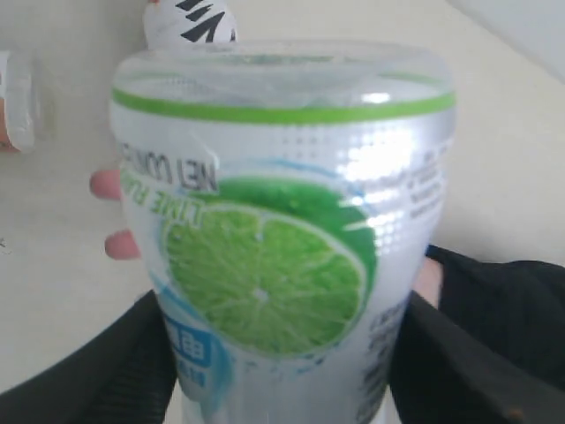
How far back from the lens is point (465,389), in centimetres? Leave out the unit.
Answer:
7.2
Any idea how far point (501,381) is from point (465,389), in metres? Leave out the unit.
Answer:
0.006
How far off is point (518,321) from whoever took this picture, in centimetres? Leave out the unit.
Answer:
29.7
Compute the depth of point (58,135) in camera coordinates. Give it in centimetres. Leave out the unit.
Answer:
33.0
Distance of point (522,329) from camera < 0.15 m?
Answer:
no
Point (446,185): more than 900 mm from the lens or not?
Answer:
no
